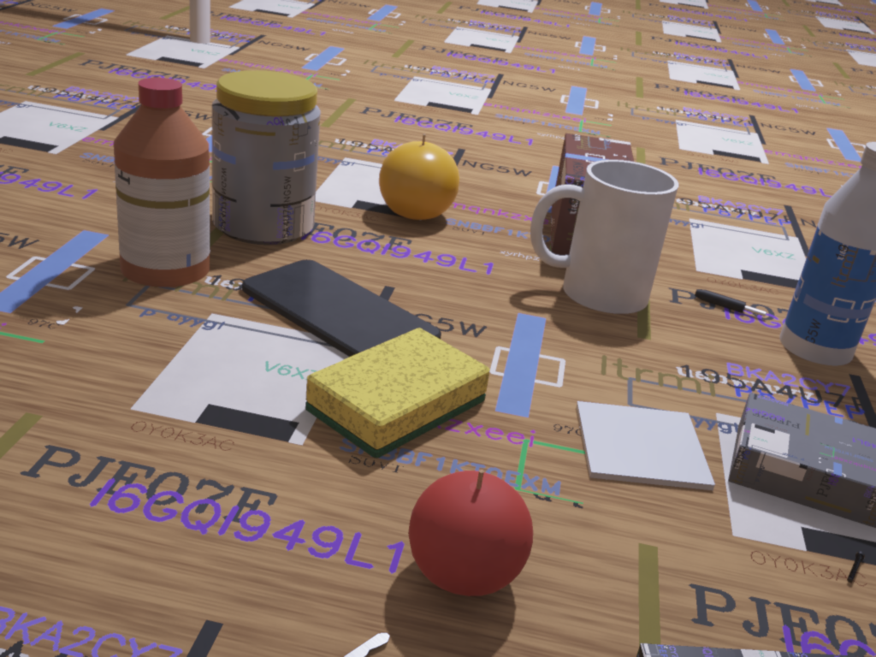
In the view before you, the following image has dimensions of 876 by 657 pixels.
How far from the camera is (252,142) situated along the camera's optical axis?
740mm

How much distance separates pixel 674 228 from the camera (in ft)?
3.053

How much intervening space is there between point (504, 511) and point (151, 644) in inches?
6.73

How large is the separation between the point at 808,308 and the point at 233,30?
3.333 ft

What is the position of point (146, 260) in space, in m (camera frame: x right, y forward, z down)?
(-0.215, 0.696, -0.050)

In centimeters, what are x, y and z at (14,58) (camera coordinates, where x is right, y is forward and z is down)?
(-52.4, 116.5, -33.4)

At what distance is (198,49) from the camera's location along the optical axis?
1303mm

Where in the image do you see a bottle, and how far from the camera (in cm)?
[162,191], 67.0 cm

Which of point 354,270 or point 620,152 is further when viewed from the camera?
point 620,152

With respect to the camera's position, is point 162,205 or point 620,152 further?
point 620,152

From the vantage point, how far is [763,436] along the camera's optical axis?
22.68 inches

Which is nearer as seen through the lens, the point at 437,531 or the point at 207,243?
the point at 437,531

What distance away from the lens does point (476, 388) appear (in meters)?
0.608

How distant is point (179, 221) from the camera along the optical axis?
0.686 meters

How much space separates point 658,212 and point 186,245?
35.6 centimetres

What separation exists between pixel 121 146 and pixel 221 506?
0.294 meters

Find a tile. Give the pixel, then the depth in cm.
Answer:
(642,446), 59.3 cm

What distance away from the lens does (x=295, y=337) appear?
667 mm

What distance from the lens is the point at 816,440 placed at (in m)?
0.580
